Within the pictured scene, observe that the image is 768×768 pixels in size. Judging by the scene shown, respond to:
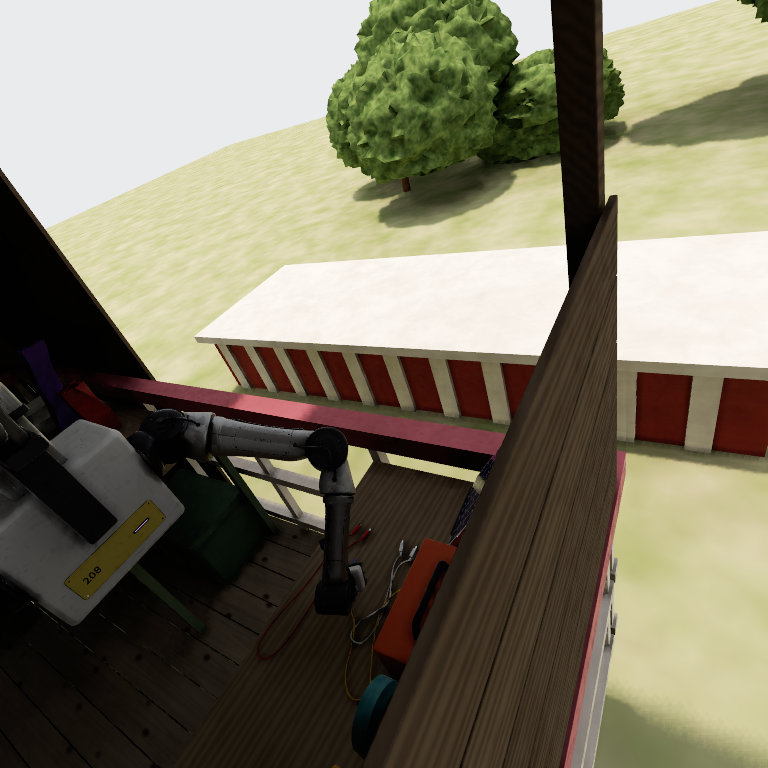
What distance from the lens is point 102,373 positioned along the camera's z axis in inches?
103.50

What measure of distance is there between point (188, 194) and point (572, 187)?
72.866 ft

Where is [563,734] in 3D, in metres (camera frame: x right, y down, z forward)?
(0.292, 0.570, 0.746)

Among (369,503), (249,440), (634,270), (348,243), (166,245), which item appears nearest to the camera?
(249,440)

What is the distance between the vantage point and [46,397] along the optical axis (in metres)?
2.313

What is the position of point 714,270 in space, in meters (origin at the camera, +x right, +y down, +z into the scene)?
(2.212, -0.760, 3.070)

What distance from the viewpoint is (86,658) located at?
2.296 metres

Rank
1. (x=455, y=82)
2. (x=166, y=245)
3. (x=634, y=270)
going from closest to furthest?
(x=634, y=270), (x=455, y=82), (x=166, y=245)

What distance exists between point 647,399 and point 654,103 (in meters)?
9.691

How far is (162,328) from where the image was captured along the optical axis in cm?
750.7

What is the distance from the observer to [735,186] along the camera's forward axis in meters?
5.542

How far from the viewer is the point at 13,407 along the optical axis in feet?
2.661

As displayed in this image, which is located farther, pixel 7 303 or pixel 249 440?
pixel 7 303

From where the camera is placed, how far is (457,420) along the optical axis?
3750mm

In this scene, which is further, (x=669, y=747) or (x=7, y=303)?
(x=7, y=303)

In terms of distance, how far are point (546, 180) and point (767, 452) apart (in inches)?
246.84

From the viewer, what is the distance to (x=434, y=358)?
336.3 centimetres

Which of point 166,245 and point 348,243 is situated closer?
point 348,243

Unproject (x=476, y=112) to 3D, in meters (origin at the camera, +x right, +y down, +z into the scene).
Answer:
(1.475, -4.328, 7.314)

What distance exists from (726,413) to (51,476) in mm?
3174

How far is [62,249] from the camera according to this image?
17.738 meters

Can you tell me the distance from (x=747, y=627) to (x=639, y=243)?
2.736 metres

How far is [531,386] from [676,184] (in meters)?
7.271
